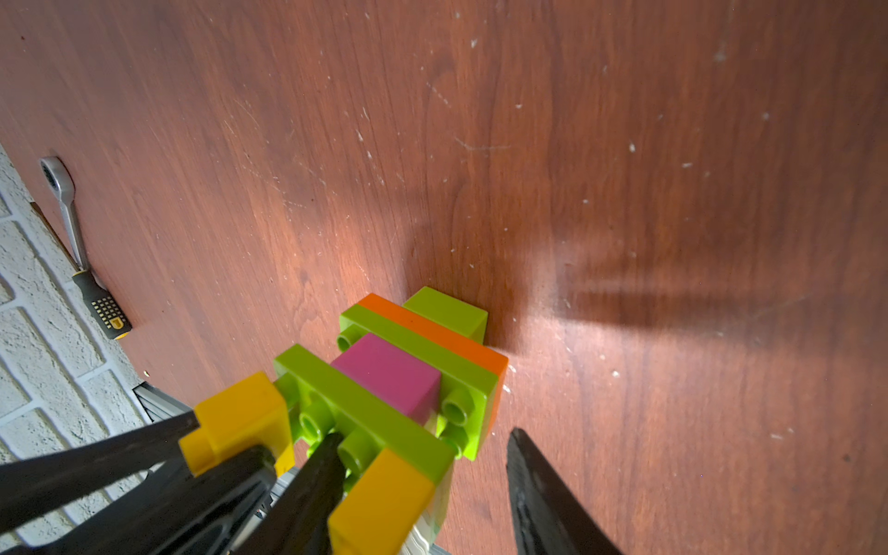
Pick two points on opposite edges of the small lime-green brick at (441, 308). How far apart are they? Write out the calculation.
True span ≈ 3.3 cm
Edge pixels: (413, 295), (485, 328)
Apparent span = sqrt((485 - 413)^2 + (328 - 295)^2) = 79 px
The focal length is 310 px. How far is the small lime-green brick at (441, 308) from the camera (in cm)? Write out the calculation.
Distance from the camera = focal length * true span / apparent span = 310 * 3.3 / 79 = 12.9 cm
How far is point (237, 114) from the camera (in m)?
0.160
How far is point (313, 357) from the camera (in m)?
0.098
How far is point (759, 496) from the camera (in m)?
0.104
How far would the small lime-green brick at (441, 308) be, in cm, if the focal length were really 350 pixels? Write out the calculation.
Distance from the camera = focal length * true span / apparent span = 350 * 3.3 / 79 = 14.6 cm
